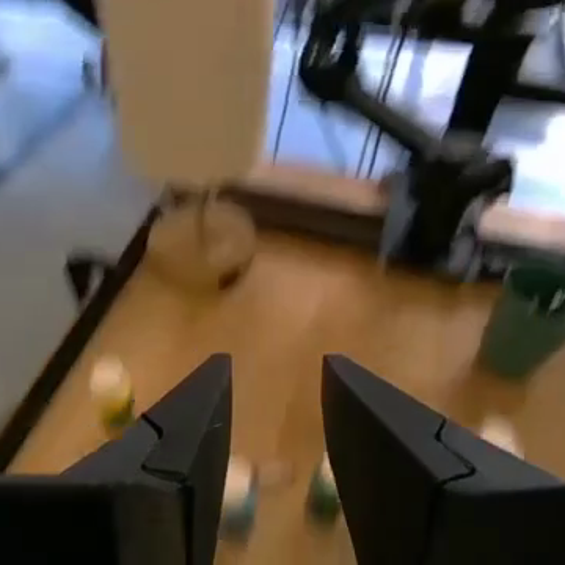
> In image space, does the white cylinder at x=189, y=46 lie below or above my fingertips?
above
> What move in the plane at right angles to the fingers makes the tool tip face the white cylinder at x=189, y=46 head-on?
left by 0.042 m; up by 0.099 m
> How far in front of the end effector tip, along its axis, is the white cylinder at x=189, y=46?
0.352 m
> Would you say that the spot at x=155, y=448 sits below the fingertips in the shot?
yes
